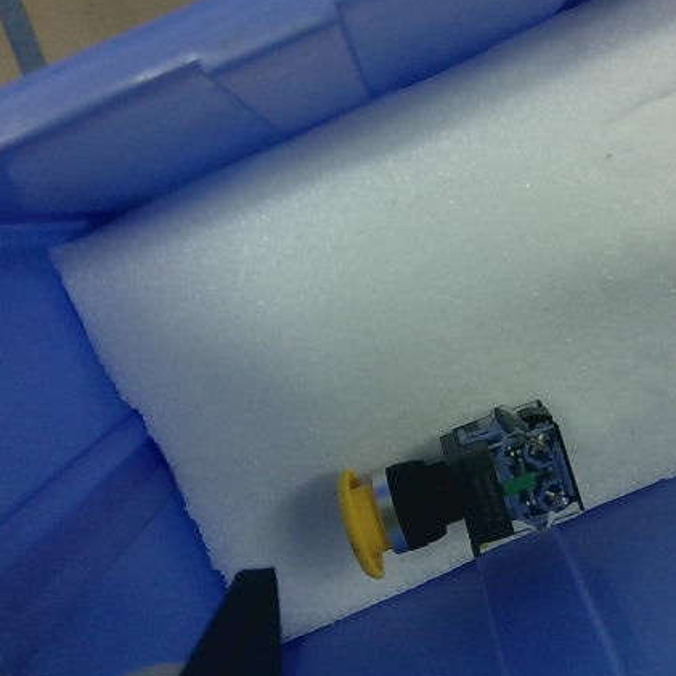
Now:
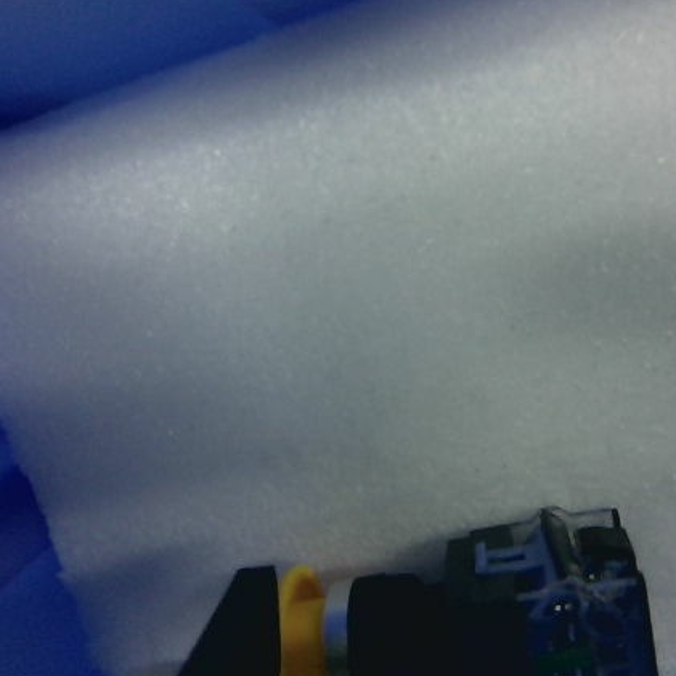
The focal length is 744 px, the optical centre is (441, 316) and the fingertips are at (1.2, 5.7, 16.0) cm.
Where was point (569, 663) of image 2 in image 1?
[523, 485]
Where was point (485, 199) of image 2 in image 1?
[429, 222]
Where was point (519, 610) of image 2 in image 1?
[490, 454]
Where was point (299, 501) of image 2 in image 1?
[340, 430]
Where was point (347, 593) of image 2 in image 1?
[384, 474]
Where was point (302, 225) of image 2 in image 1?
[321, 254]
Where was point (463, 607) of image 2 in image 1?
[456, 461]
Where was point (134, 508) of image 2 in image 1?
[232, 453]
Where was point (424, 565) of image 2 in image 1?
[427, 455]
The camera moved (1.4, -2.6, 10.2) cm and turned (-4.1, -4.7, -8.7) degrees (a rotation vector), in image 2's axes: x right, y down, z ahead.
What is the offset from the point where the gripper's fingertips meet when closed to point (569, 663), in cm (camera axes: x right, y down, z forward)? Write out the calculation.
Match in image 1: (523, 485)
Lens distortion: small
Corrected for the turn = (523, 485) rotated by (4.1, 4.7, 8.7) degrees = (561, 447)
Disparity in y = 447 - 663 = -216 px
Pixels from centre = 447 - 316 = 131 px
Depth = (focal length · move down - pixels from centre · move ahead) / disparity = (744 · (-2.6) - 131 · 10.2) / (-216) = (-1934.4 - 1336.2) / (-216) = -3270.6 / (-216) = 15.1 cm
Right of the camera = (x - centre x) · depth / focal length = (569 - 441) · 15.1 / 744 = 2.6 cm
Down from the camera = (y - centre y) · depth / focal length = (663 - 316) · 15.1 / 744 = 7.0 cm
From the fingertips = (right, down, depth) - fingertips = (2.6, 7.0, 15.1) - (1.2, 5.7, 16.0) = (1.4, 1.3, -0.9) cm
Between the fingers? maybe
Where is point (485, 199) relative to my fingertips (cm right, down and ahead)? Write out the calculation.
Match in image 1: (429, 222)
Lens distortion: small
Corrected for the turn = (429, 222) rotated by (4.1, 4.7, 8.7) degrees = (509, 171)
Disparity in y = 171 - 199 = -28 px
Pixels from centre = 171 - 316 = -145 px
Depth = (focal length · move down - pixels from centre · move ahead) / disparity = (744 · (-2.6) - (-145) · 10.2) / (-28) = (-1934.4 - (-1479)) / (-28) = -455.4 / (-28) = 16.3 cm
Right of the camera = (x - centre x) · depth / focal length = (485 - 441) · 16.3 / 744 = 1.0 cm
Down from the camera = (y - centre y) · depth / focal length = (199 - 316) · 16.3 / 744 = -2.6 cm
From the fingertips = (right, down, depth) - fingertips = (1.0, -2.6, 16.3) - (1.2, 5.7, 16.0) = (-0.2, -8.3, 0.3) cm
Between the fingers? no
